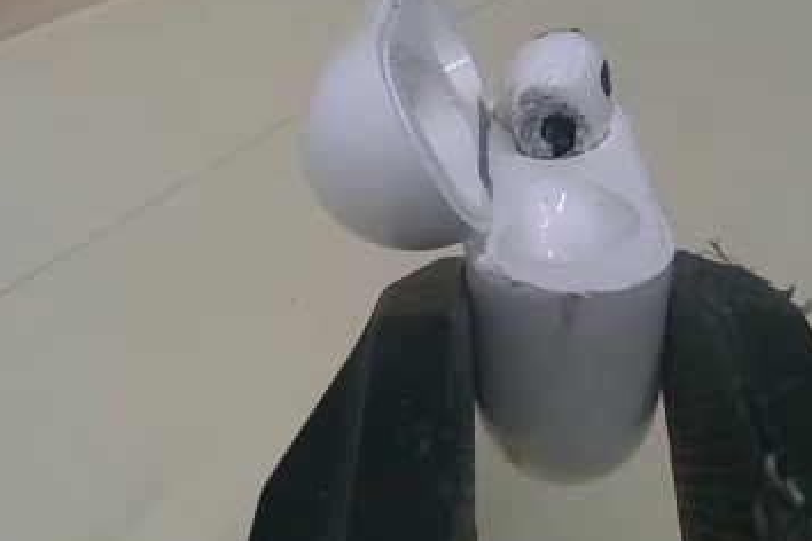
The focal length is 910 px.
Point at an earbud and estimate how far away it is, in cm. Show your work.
Position in the image: (556, 104)
Endpoints: (556, 33), (556, 157)
Span in pixels = 157 − 33 = 124 px
True span ≈ 1.3 cm
Distance from the camera = focal length × true span / span in pixels = 910 × 1.3 / 124 = 9.5 cm
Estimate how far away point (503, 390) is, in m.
0.087
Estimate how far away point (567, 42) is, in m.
0.092
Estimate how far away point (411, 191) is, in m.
0.083
